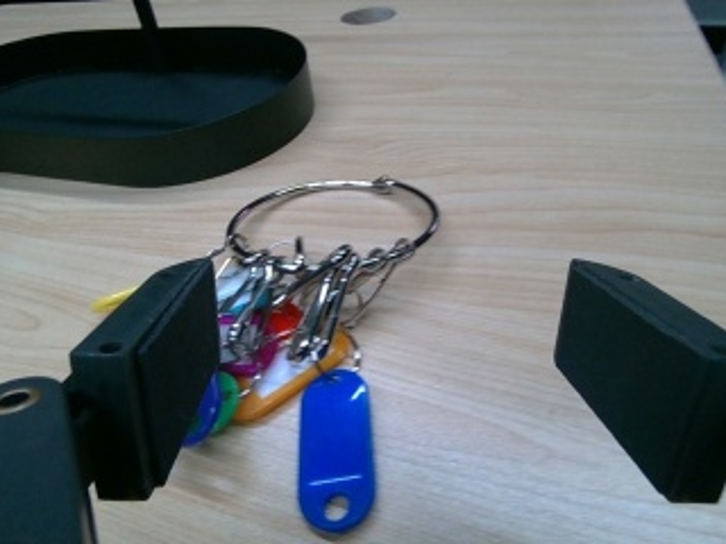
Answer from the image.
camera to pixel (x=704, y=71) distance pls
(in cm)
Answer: 29.7 cm.
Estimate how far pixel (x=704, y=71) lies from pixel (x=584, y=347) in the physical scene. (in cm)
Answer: Around 29.3 cm, point to point.
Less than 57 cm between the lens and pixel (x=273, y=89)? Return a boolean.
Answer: true
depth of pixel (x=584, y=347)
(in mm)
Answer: It's about 92 mm away.
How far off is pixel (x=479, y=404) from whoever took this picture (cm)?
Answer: 14.9 cm from the camera.
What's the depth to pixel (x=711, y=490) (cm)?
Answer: It's roughly 7.1 cm from the lens.
